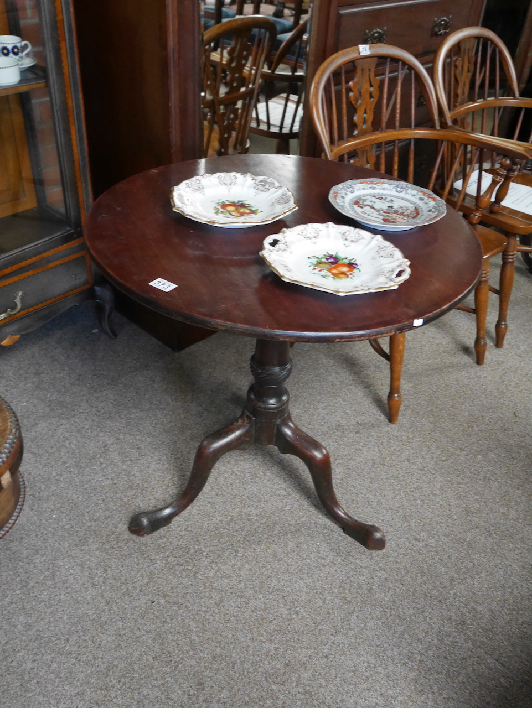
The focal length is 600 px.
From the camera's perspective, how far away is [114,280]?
109 cm

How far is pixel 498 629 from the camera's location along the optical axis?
1.37m

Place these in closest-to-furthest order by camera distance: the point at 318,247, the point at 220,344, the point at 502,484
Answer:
the point at 318,247 → the point at 502,484 → the point at 220,344

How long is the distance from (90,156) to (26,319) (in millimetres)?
687

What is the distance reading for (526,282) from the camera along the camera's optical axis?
2697 mm

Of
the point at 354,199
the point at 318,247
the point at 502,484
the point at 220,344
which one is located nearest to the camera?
the point at 318,247

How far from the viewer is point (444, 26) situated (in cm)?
250

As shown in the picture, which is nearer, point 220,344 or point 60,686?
point 60,686

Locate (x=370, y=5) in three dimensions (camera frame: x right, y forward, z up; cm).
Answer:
(36, 206, 120)

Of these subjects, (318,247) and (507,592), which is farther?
(507,592)

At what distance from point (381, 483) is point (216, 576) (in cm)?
55

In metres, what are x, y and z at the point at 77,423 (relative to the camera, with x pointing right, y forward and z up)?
(-0.57, 1.82, -0.21)

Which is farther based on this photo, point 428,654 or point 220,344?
point 220,344

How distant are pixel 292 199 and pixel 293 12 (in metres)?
1.03

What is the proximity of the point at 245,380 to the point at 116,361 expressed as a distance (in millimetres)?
453

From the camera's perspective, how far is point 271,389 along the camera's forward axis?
4.82 ft

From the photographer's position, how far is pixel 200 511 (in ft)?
5.21

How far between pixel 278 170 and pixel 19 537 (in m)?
1.14

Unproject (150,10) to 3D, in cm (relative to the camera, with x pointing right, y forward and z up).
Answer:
(-32, 166, 95)

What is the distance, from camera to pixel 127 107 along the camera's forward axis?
1898 mm

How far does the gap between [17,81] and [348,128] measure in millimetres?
1220

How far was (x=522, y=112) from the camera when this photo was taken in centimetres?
236

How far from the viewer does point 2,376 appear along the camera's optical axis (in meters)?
1.97
